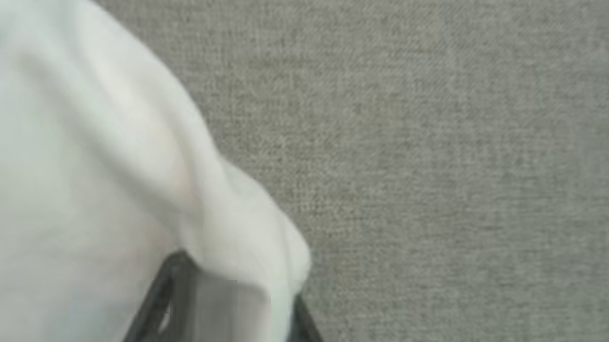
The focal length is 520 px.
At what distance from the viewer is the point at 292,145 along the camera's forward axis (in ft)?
0.361

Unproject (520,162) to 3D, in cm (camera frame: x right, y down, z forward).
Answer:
(4.7, -0.2, 12.7)

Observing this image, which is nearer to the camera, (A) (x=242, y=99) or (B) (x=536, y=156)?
(A) (x=242, y=99)

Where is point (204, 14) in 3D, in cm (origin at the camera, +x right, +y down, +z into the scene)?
(-2.1, -3.3, 11.0)

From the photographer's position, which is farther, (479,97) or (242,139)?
(479,97)

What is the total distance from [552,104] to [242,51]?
0.243 feet

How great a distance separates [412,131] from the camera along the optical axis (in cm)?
12.0

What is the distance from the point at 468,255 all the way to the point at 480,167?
0.78 inches

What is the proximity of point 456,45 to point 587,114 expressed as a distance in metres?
0.036

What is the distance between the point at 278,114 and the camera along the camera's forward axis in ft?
0.362

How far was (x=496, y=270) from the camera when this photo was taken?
120mm

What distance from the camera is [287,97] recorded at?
4.40 inches

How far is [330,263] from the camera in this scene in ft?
0.353

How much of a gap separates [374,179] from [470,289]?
31 mm

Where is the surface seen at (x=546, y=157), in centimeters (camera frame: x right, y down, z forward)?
(5.4, -0.2, 12.9)

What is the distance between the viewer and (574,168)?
13.1 centimetres

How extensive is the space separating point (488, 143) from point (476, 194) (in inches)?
0.49

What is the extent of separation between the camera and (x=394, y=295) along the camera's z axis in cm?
11.1

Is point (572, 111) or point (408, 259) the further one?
point (572, 111)

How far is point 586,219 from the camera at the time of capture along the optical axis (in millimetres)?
129

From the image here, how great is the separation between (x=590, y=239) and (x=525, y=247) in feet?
0.056
